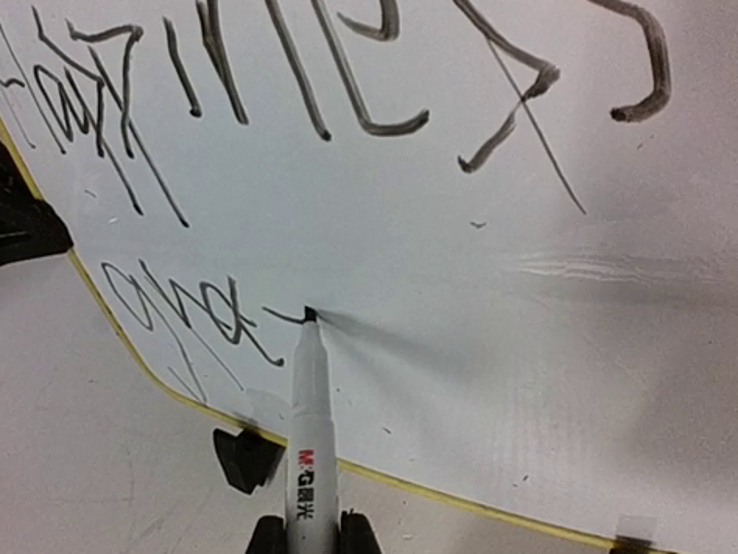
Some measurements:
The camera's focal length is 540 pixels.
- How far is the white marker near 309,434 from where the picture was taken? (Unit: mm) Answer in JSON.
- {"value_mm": 104}
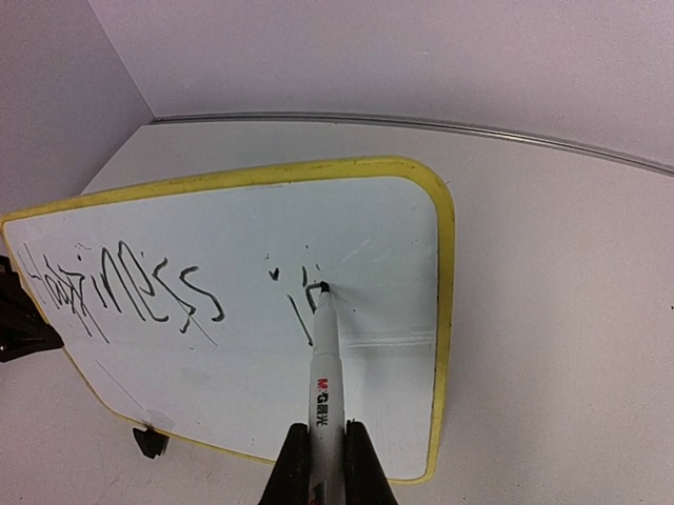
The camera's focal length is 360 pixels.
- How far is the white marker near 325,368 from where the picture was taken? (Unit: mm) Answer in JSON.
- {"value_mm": 107}
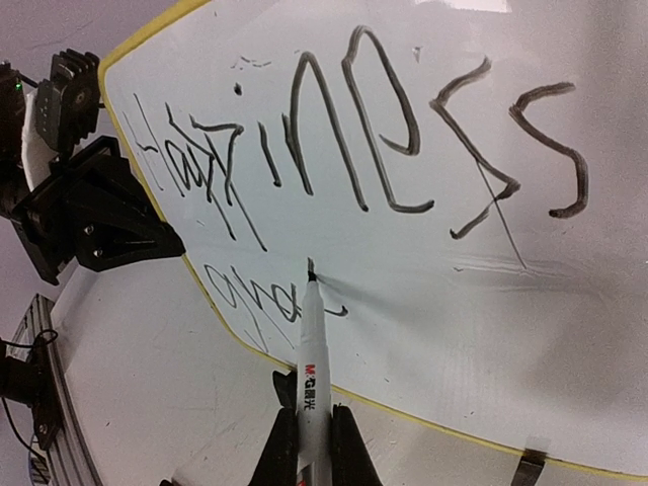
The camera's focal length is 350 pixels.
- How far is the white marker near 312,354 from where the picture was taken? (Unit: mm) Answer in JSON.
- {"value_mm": 104}
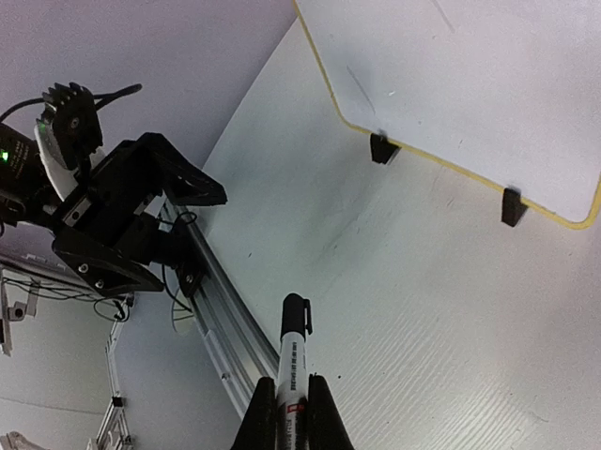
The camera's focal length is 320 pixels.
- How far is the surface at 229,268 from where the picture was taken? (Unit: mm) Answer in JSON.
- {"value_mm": 503}
